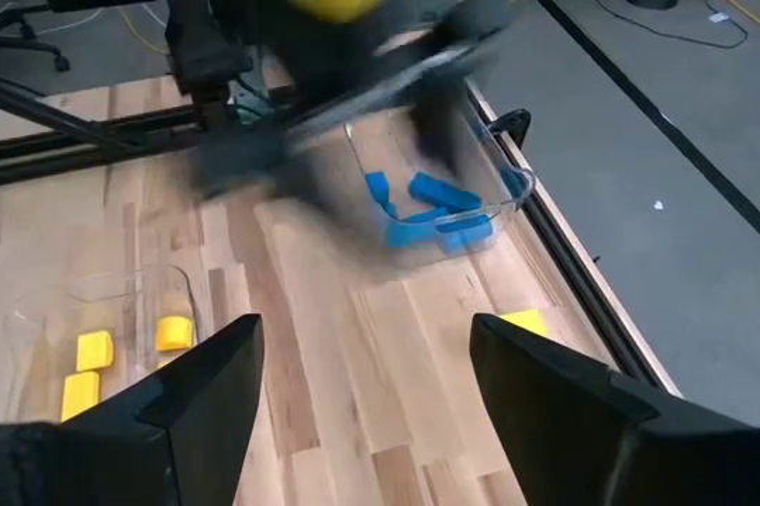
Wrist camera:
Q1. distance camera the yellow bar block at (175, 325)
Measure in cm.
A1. 49.3 cm

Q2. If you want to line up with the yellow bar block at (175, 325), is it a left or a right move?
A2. Left

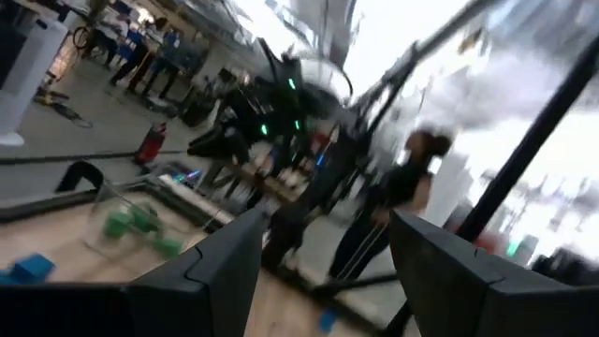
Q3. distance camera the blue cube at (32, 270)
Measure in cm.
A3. 35.0 cm

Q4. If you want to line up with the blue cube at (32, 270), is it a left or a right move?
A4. Left

